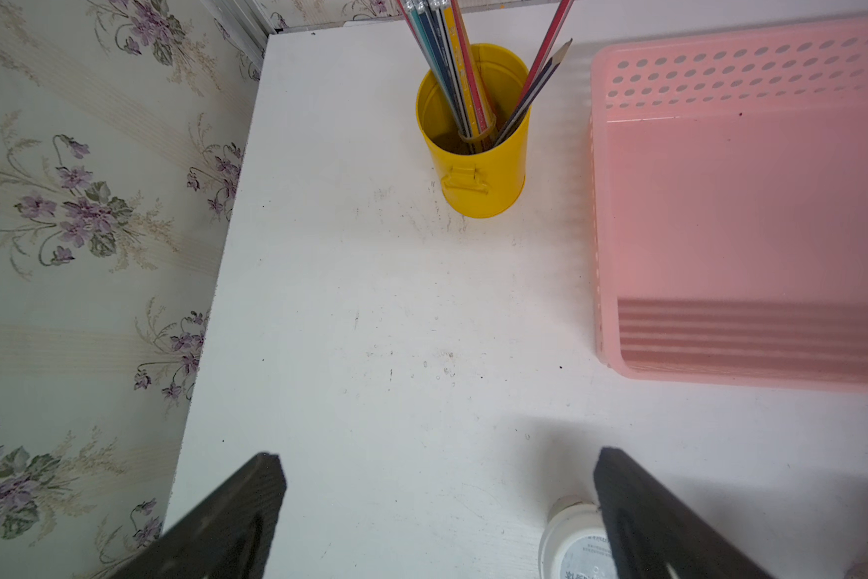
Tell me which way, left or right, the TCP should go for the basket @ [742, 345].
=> Right
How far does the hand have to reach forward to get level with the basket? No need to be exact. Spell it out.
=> Sixteen centimetres
